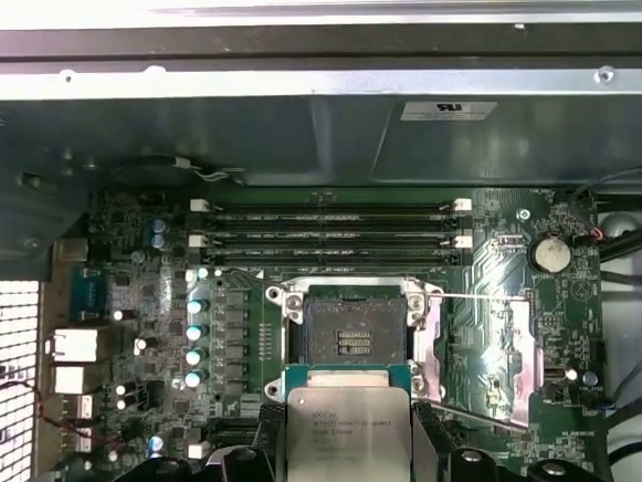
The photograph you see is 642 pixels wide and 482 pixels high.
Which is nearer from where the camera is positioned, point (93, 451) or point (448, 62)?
point (448, 62)

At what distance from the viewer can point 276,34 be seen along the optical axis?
0.370 feet

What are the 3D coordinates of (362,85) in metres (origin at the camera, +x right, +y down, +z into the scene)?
(0.011, -0.039, 0.112)

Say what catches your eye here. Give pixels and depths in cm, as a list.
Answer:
- coin battery (548,253): 24.8 cm

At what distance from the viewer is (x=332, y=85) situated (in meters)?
0.112

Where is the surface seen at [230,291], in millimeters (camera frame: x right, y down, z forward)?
(-52, 29, 253)

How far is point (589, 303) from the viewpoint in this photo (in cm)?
25.1

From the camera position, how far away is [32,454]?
217 mm

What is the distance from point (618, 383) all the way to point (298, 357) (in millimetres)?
191

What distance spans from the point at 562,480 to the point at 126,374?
0.231 metres

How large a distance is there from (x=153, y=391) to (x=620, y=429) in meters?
0.278

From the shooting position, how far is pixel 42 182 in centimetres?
18.5

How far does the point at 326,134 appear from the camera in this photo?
0.579 ft

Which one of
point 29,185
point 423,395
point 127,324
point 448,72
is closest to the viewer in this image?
point 448,72

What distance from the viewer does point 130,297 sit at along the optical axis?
10.20 inches

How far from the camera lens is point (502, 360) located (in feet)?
0.817

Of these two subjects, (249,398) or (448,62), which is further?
(249,398)

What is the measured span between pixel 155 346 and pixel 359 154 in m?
0.162
